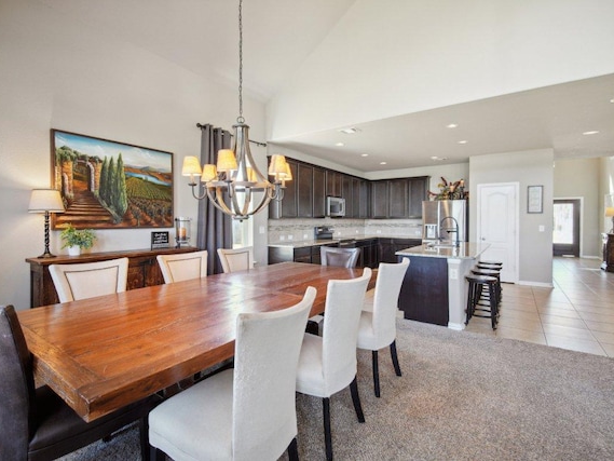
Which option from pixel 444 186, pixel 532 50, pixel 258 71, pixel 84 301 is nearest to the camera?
pixel 84 301

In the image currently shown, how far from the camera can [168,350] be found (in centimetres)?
114

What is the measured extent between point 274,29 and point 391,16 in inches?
57.9

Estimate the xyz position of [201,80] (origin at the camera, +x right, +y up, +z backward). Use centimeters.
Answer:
(-141, 199, -406)

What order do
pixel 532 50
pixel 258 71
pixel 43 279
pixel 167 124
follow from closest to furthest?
pixel 43 279 → pixel 532 50 → pixel 167 124 → pixel 258 71

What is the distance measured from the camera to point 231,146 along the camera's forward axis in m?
4.48

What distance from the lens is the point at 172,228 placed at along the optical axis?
12.2 feet

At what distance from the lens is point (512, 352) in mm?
2986

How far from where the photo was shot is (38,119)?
265 cm

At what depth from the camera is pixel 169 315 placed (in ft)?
5.12

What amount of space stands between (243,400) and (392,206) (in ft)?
23.7

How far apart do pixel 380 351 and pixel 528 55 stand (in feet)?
10.6

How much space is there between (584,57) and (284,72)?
3469 mm

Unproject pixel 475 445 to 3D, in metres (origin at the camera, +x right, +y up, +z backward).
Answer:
(0.93, -1.19, -1.74)

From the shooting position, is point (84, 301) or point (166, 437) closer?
point (166, 437)

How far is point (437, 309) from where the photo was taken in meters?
3.74

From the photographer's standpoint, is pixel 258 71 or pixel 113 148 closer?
pixel 113 148

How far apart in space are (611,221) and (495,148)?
573 cm

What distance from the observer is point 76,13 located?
2.84 meters

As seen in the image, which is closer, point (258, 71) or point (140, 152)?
point (140, 152)

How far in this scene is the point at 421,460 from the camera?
1.62m

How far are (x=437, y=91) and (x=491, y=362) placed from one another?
2868 millimetres

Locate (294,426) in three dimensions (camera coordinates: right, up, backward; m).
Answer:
(-0.06, -0.85, -1.34)
